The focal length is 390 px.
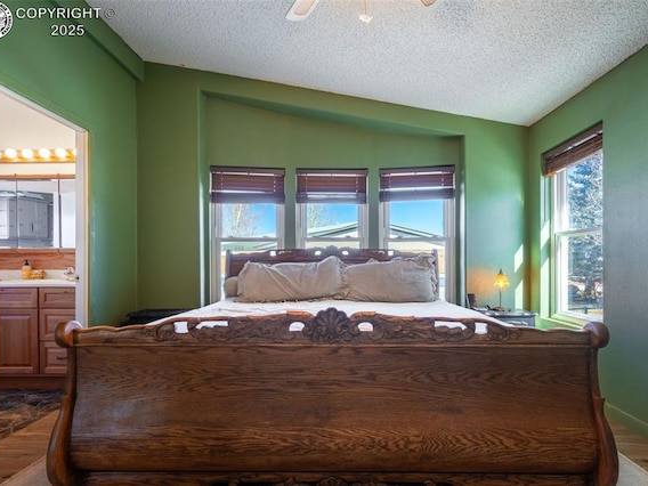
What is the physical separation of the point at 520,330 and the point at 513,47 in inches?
78.4

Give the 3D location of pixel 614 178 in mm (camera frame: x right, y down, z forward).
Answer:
(2003, -444, 2621)

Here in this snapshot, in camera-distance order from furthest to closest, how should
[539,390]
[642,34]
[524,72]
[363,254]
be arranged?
1. [363,254]
2. [524,72]
3. [642,34]
4. [539,390]

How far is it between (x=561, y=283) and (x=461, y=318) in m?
2.48

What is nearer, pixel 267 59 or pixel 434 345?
pixel 434 345

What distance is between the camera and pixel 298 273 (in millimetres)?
3238

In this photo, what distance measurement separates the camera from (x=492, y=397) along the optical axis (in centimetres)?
148

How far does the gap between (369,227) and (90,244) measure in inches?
95.2

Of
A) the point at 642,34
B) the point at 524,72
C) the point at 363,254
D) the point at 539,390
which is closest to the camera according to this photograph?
the point at 539,390

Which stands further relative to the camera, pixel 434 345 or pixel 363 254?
pixel 363 254

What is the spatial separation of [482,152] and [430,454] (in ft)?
9.99

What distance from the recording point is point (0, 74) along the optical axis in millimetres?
2232

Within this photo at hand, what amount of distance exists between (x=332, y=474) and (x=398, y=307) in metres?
1.48

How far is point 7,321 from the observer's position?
10.8 feet

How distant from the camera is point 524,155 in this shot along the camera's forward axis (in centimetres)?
377

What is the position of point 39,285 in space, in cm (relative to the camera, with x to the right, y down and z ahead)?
(-234, 35, 330)

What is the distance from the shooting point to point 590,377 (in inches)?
57.7

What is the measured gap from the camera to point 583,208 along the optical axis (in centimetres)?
316

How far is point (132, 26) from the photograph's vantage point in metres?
3.07

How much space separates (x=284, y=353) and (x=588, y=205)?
2875 mm

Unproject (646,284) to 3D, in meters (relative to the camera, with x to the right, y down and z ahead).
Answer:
(1.97, 0.26, 2.32)

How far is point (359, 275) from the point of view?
3206mm

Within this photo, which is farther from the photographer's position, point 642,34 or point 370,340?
point 642,34
